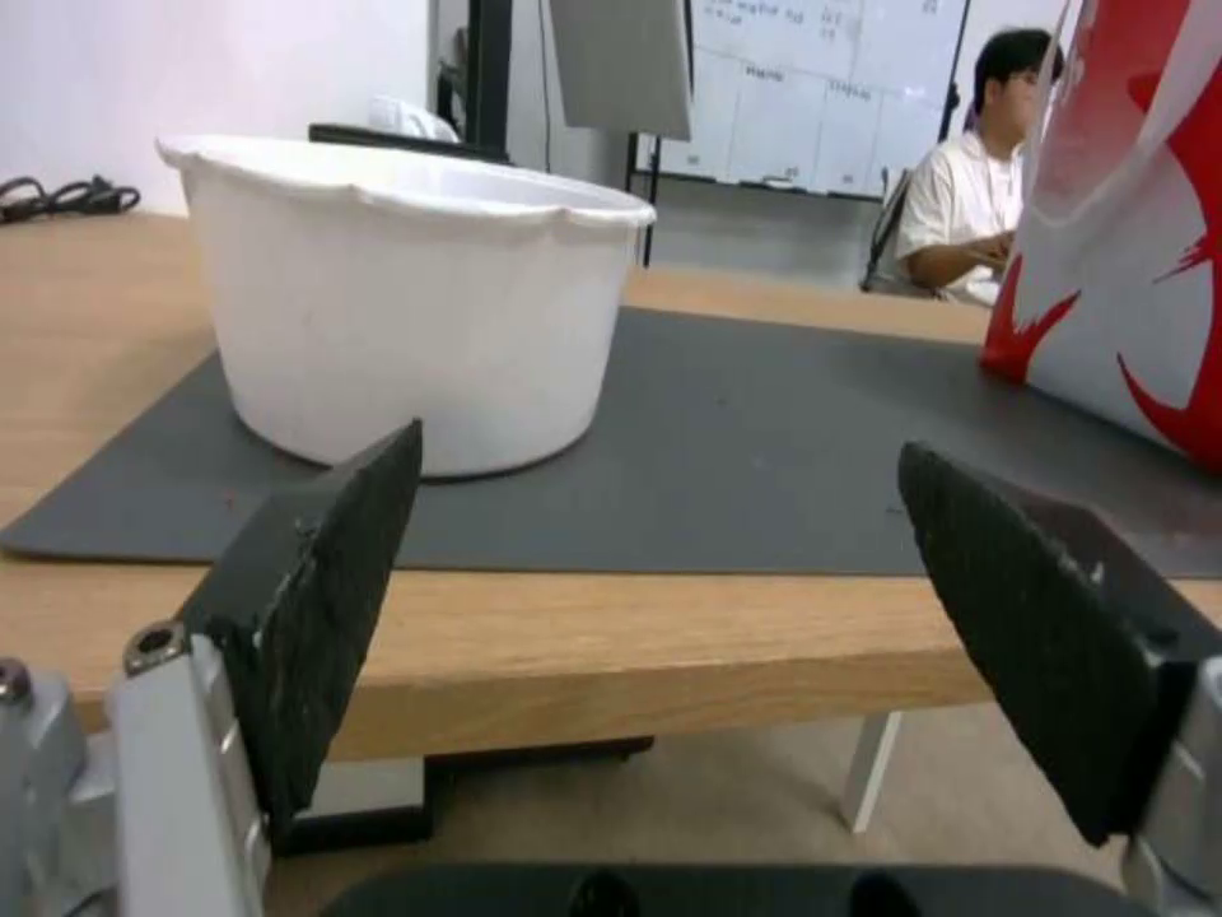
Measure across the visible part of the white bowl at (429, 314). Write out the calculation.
Physical size ≈ 17.9 cm
Edges: (211, 290), (611, 334)
Size in pixels = √((611 - 211)² + (334 - 290)²) = 402 px
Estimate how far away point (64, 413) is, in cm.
30.4
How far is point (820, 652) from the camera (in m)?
0.244
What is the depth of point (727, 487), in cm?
32.7
